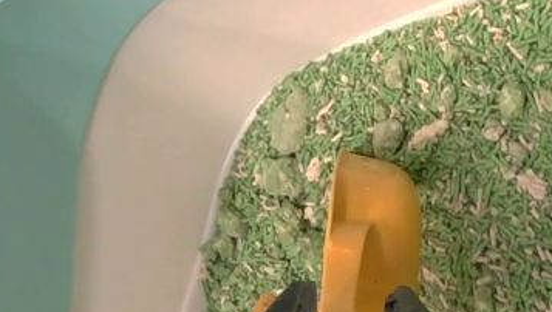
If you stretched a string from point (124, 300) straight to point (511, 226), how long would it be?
17.8 cm
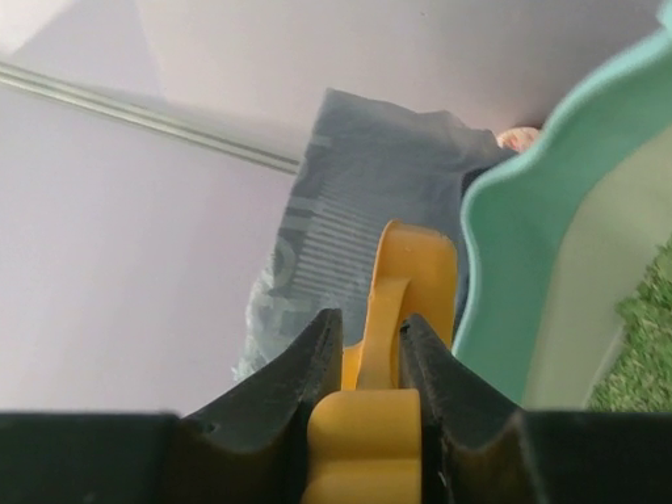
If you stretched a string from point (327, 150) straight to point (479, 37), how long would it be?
27.3 cm
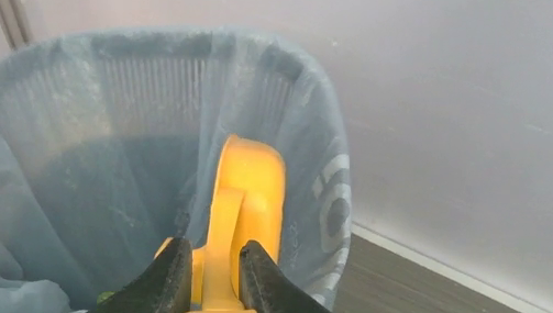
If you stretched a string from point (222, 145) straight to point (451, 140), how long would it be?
25.2 cm
